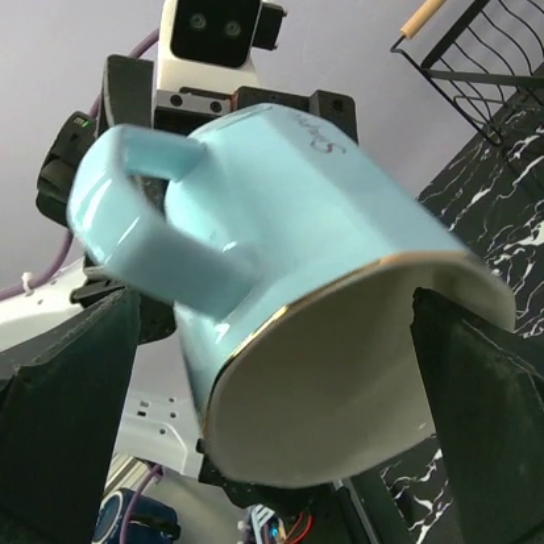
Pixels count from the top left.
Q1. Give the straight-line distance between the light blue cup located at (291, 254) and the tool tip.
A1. Approx. 42 millimetres

